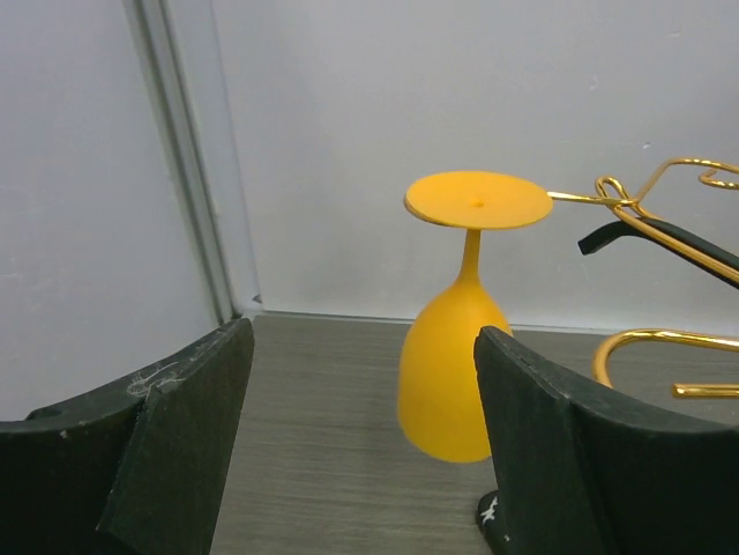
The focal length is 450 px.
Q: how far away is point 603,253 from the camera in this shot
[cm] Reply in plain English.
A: I'd estimate 53.7 cm.
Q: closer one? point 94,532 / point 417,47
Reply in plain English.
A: Point 94,532 is closer.
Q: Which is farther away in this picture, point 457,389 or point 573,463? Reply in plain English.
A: point 457,389
